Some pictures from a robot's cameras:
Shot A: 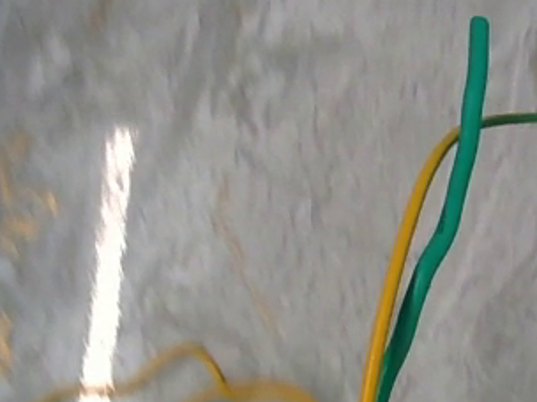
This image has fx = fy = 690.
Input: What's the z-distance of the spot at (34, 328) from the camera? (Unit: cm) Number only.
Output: 19.8
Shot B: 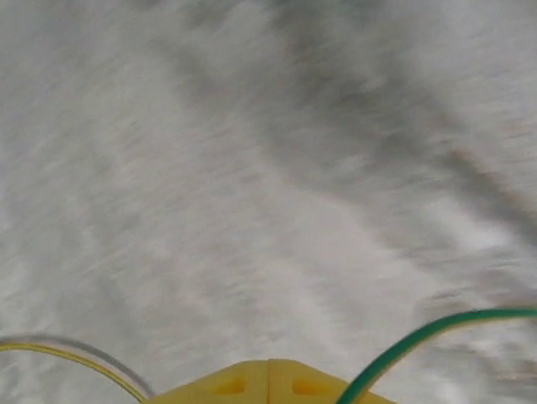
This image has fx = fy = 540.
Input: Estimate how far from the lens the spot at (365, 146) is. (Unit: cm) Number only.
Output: 19.7
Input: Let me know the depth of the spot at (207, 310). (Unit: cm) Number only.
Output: 18.2
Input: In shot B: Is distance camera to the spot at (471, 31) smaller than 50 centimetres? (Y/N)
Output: Y
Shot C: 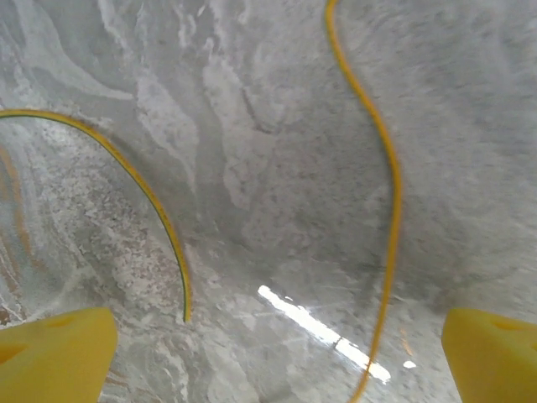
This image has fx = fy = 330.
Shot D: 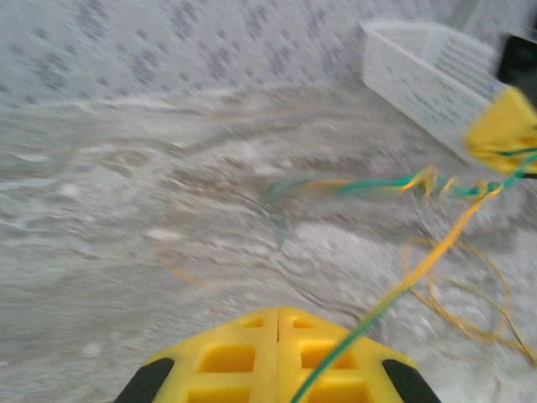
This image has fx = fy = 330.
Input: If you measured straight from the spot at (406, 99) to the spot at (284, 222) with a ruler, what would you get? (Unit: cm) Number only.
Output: 36.7
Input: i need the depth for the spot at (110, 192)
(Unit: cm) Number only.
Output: 34.2
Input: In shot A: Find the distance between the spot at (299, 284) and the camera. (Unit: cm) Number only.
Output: 19.1
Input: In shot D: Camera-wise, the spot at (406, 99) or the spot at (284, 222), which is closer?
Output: spot at (284, 222)
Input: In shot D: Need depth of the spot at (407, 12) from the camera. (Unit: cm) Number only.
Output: 65.0
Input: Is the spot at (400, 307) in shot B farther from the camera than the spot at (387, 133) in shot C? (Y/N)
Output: Y
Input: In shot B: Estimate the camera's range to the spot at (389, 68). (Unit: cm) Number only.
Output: 20.1
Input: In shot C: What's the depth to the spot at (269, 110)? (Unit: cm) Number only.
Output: 8.5
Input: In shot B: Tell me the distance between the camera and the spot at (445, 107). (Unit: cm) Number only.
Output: 20.5
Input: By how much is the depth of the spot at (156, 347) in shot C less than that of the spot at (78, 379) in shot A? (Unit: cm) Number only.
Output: 8.7
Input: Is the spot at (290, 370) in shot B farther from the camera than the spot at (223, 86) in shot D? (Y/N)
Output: N
